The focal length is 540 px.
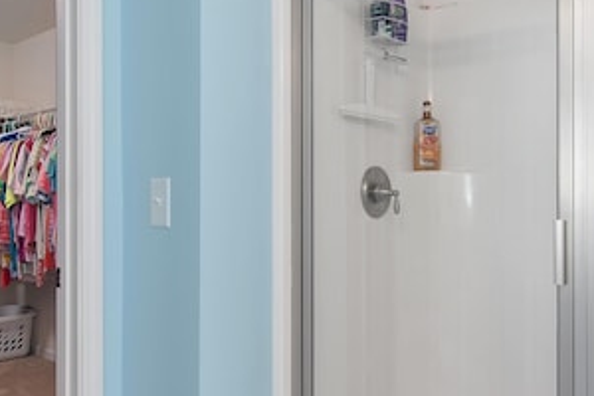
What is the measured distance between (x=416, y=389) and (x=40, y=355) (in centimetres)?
327

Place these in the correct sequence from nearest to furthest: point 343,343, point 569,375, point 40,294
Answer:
point 569,375
point 343,343
point 40,294

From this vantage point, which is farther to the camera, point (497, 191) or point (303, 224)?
point (497, 191)

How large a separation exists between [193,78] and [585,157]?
0.92 m

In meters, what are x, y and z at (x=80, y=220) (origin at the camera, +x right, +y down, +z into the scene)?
(-0.56, 0.06, 1.44)

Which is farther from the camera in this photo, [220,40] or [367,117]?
[367,117]

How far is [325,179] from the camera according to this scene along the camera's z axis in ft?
5.32

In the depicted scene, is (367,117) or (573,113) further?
(367,117)

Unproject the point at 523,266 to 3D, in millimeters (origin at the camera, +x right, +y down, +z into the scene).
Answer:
(771, 232, 1767)

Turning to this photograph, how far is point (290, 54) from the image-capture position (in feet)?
5.13

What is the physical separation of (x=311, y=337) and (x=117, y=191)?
683 millimetres

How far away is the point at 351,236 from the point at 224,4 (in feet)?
2.53

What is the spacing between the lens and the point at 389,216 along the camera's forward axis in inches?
73.3

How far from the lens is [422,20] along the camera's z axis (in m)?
2.04

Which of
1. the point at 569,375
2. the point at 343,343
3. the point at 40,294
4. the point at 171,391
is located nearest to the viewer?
the point at 569,375

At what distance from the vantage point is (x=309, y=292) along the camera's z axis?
1.55 meters

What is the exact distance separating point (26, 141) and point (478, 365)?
9.13 ft

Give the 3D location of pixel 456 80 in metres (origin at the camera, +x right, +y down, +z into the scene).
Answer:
(0.61, -0.44, 2.02)

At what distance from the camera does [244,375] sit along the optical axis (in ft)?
4.70

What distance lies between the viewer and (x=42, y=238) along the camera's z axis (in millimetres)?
3105

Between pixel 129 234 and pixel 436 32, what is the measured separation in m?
1.36

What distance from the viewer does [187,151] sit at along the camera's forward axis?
4.45ft

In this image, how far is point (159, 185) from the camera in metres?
1.42
